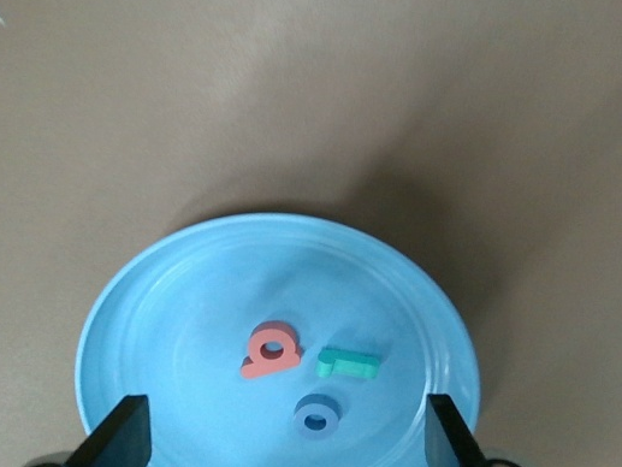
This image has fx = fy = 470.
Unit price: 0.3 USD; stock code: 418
Range to point x=21, y=4?
7.8 inches
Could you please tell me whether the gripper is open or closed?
The gripper is open.
How far off is the plate at x=147, y=295 from whoever took this picture?
9.0 inches
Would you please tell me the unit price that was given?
The unit price given is 0.3 USD.
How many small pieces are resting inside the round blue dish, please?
There are three small pieces in the dish.
Would you say point x=611, y=71 sits under 15 inches away from the camera?
yes
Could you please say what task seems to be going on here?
Picking or placing small letter-like pieces
